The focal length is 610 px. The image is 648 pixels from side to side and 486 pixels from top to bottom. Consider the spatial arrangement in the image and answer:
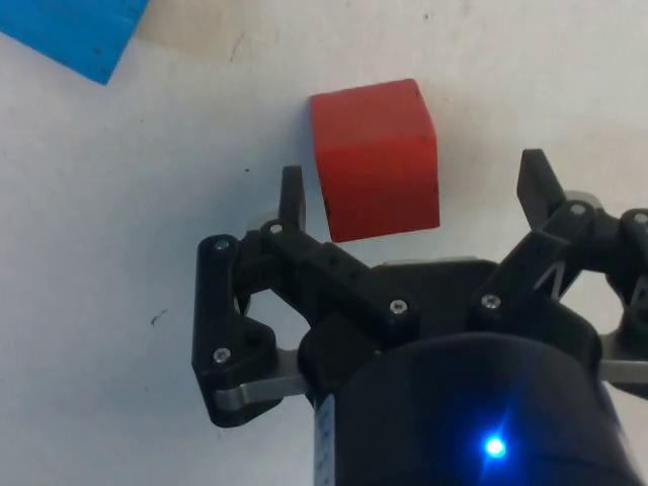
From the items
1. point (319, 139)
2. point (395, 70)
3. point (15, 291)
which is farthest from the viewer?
point (15, 291)

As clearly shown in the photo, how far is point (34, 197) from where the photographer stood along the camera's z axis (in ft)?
1.018

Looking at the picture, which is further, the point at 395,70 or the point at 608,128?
the point at 608,128

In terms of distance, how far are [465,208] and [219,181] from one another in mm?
130

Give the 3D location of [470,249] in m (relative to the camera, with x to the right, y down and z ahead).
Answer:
(0.081, -0.002, 0.347)

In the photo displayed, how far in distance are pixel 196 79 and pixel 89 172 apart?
0.245 feet

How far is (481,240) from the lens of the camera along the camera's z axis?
343 mm

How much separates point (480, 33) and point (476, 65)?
0.014 meters

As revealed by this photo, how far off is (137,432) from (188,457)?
46mm

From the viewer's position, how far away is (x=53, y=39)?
0.212m

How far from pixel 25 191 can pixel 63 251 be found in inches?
1.55

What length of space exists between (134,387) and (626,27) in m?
0.346

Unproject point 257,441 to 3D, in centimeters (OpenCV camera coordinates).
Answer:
(-5.0, 13.8, 45.5)

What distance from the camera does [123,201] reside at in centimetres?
31.5

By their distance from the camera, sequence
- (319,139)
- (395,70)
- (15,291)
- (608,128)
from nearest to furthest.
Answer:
(319,139) → (395,70) → (608,128) → (15,291)

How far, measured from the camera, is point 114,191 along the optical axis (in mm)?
310

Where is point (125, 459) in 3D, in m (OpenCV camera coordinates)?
(-0.149, 0.152, 0.460)

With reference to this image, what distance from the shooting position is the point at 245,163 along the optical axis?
303 millimetres

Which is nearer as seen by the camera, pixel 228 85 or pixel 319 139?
pixel 319 139

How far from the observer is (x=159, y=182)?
30.8cm

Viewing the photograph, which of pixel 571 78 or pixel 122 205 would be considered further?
pixel 122 205

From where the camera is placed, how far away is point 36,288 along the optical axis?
13.73 inches

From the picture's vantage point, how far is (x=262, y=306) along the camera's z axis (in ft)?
1.209
